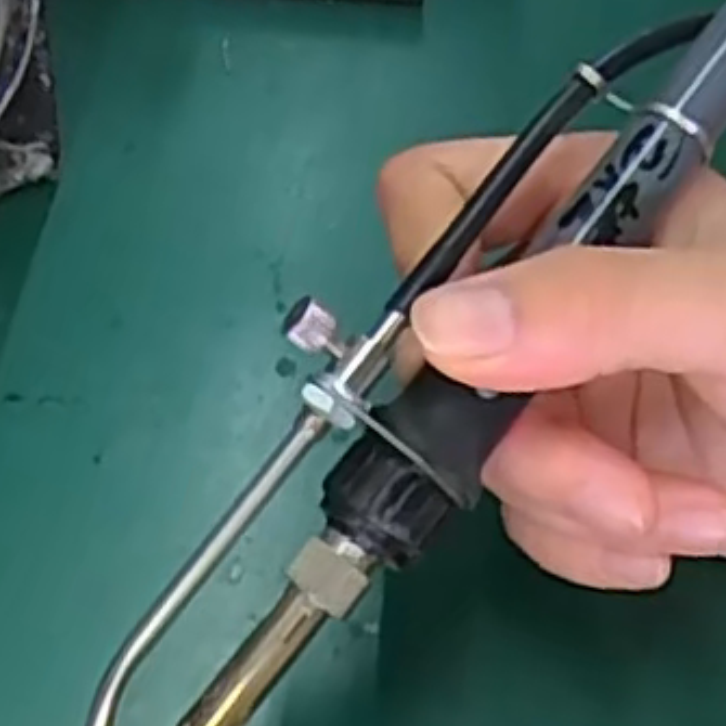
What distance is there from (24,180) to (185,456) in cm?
8.5

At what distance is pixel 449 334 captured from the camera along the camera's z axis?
198mm

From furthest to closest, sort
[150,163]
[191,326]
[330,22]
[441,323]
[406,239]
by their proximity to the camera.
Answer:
[330,22] → [150,163] → [191,326] → [406,239] → [441,323]

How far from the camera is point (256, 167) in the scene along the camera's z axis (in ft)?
1.033

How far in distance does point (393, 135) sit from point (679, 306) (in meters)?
0.151

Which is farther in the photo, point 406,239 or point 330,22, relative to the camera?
point 330,22

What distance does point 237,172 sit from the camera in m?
0.313

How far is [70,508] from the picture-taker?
0.826 feet

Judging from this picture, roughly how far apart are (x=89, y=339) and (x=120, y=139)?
6.5 centimetres

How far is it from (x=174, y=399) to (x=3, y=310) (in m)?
0.045

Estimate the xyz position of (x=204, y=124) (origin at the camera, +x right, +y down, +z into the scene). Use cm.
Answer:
(-4.1, -6.1, 32.4)

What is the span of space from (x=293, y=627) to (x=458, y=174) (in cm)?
8.3

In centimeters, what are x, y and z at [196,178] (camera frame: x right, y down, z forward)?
(-4.1, -4.5, 31.1)

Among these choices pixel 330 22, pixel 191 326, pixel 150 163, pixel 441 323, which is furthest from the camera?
pixel 330 22

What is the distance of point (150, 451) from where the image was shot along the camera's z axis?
26.1 cm

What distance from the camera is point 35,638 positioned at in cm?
23.3

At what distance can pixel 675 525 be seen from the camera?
218 mm

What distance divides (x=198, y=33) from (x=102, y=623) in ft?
0.588

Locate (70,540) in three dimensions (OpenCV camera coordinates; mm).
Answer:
(-56, 34, 246)

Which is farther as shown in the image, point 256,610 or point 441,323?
point 256,610

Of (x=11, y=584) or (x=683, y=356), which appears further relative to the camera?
(x=11, y=584)

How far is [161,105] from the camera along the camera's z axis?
12.88 inches

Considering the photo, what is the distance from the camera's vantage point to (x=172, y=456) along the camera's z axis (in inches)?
10.31
